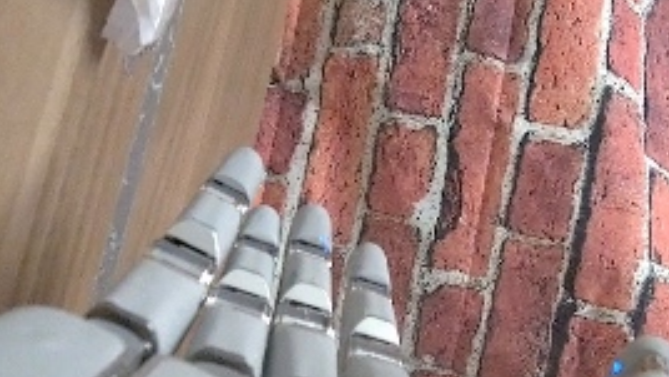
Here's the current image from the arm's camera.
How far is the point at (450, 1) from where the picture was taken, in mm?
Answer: The camera is 557 millimetres from the point at (450, 1).
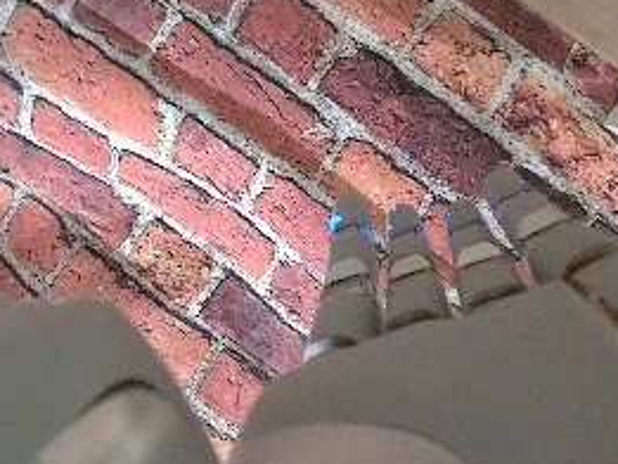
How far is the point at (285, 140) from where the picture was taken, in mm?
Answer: The camera is 476 millimetres from the point at (285, 140).
